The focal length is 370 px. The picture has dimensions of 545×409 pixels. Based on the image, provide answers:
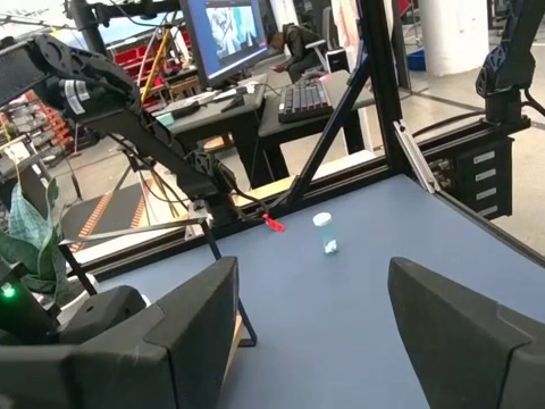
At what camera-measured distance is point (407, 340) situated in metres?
0.09

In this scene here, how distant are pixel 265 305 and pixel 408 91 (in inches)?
146.83

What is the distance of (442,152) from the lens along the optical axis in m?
0.73

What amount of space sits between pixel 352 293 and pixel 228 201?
32.1cm

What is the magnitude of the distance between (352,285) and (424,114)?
2.96m

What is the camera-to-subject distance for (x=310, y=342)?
1.417ft

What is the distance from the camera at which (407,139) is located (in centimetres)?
68.0

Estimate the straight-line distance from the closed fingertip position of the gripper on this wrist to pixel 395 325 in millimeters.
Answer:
353

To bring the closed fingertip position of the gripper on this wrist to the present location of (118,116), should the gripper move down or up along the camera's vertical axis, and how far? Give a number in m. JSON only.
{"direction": "up", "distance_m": 0.125}

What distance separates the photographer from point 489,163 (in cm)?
73.8

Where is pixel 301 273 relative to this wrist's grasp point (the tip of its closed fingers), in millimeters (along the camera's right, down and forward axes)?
(31, 83, 442)

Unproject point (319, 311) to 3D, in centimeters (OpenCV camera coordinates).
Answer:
(6.1, 13.8, 47.2)

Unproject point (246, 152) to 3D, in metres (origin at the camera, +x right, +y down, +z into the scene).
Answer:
(-0.079, -0.161, 1.151)

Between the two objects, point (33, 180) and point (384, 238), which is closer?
point (384, 238)

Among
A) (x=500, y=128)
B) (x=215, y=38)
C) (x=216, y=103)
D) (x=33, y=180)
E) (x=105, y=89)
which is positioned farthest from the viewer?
(x=33, y=180)

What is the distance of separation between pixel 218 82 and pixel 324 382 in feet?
2.78

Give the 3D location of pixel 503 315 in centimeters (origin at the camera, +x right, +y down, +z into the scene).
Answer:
(4.4, 2.1, 6.7)

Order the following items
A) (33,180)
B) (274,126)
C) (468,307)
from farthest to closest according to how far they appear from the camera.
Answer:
1. (33,180)
2. (274,126)
3. (468,307)

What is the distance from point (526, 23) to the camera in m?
0.61

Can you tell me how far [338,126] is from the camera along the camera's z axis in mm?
683

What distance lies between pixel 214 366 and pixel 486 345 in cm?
5.5

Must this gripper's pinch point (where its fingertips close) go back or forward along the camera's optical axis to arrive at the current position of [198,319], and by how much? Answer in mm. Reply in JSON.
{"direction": "back", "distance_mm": 39}

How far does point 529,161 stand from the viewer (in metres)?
2.07

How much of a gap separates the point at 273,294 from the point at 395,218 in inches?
9.43

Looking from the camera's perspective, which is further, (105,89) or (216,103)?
(216,103)

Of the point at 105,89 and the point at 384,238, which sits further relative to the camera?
the point at 384,238

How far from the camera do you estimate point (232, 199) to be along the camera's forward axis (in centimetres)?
71.7
